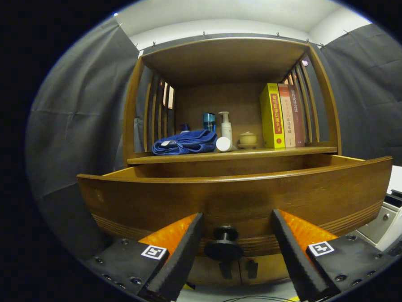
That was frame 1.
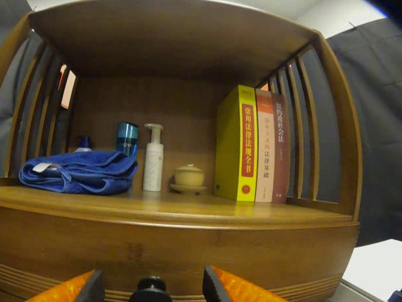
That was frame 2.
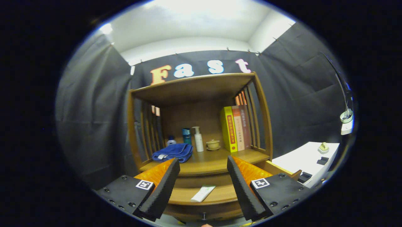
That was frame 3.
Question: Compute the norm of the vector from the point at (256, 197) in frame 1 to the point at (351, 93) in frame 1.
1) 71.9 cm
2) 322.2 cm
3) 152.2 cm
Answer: 3

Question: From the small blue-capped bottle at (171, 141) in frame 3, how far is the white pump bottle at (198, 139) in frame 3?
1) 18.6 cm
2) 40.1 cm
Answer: 1

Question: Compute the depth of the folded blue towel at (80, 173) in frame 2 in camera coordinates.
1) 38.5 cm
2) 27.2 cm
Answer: 2

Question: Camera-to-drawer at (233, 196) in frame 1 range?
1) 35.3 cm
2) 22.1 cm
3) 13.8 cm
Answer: 3

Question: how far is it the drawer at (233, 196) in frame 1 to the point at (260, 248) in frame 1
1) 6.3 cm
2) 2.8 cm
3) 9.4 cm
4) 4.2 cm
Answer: 3

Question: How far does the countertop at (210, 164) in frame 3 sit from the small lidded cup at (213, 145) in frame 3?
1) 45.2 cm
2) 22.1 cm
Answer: 2

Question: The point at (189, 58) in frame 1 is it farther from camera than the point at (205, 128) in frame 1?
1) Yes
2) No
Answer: 2

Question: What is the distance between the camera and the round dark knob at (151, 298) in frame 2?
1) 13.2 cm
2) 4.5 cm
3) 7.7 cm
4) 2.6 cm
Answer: 1

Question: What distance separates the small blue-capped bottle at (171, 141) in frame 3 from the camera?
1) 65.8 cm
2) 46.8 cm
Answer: 1

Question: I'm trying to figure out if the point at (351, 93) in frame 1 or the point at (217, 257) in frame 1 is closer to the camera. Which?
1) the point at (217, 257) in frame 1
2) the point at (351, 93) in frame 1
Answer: 1

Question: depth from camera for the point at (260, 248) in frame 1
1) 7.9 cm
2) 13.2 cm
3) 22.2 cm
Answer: 2

